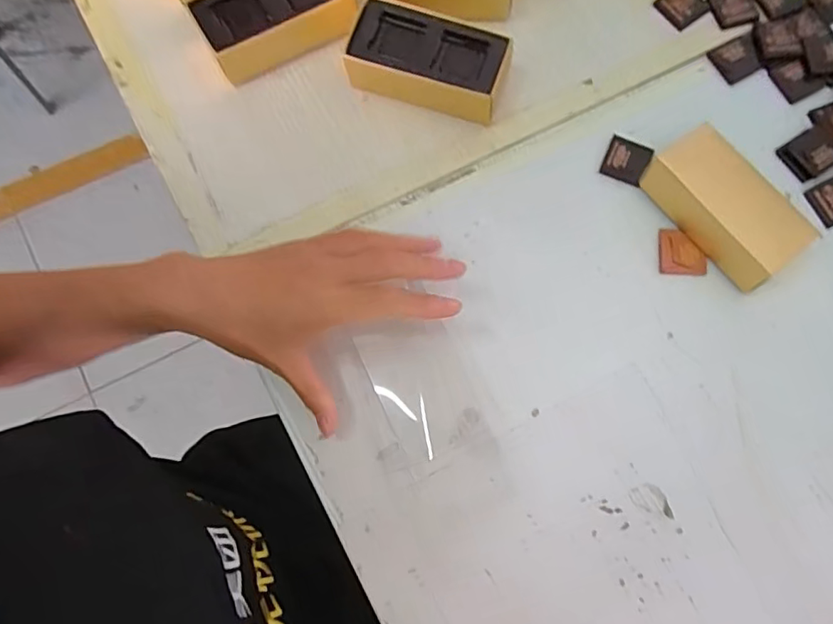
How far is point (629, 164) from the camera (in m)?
0.396
